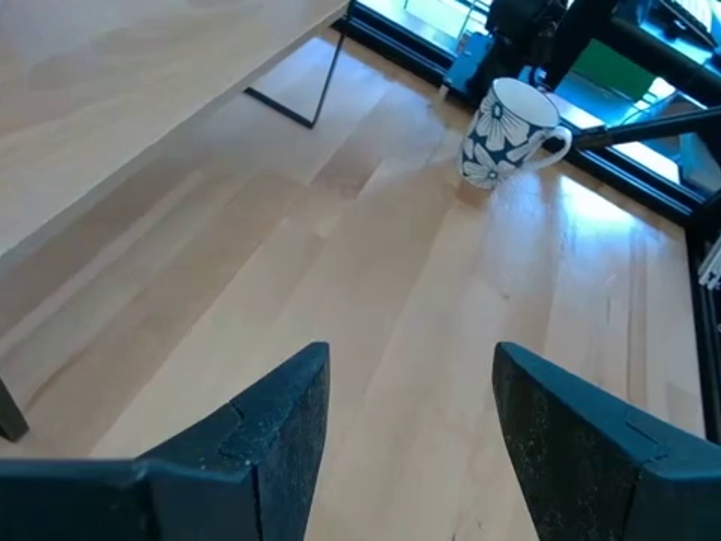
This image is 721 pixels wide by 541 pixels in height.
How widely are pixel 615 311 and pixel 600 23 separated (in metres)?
0.78

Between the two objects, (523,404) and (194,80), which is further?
(194,80)

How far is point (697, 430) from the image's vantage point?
19.11 inches

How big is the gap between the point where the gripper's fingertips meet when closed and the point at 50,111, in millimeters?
247

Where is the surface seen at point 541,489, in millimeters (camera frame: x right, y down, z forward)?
(31, 38, 82)

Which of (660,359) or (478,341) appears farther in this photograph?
(660,359)

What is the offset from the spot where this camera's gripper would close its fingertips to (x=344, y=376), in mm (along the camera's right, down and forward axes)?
(-24, 65, 280)

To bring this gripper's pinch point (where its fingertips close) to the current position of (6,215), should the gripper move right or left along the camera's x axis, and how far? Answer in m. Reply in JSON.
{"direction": "left", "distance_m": 0.166}

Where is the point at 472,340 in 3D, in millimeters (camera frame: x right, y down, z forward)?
(105, 66, 454)

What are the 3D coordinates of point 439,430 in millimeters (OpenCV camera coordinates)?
(63, 129, 388)

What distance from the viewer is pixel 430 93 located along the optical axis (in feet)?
2.29

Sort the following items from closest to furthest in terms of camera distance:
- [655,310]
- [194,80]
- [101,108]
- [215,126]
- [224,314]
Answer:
[101,108] → [194,80] → [224,314] → [215,126] → [655,310]

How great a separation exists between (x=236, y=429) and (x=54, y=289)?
0.35 meters

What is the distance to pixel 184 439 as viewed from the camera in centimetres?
6.3

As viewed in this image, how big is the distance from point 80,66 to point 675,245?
0.73 metres

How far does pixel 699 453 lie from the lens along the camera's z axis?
2.35 inches

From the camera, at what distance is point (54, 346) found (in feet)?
1.08

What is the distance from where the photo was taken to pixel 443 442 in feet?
1.26

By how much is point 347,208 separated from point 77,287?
255mm

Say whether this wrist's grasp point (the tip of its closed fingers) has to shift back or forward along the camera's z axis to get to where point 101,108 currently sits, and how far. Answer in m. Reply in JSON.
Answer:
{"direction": "forward", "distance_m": 0.157}

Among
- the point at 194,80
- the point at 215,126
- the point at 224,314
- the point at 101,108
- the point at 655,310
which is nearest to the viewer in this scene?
the point at 101,108

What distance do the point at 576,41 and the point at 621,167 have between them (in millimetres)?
497

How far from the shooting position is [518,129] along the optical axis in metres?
0.53

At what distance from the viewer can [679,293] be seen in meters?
0.62

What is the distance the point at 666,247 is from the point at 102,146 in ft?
2.30

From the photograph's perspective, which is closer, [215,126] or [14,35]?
[14,35]

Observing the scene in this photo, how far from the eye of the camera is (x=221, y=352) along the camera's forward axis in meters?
0.37
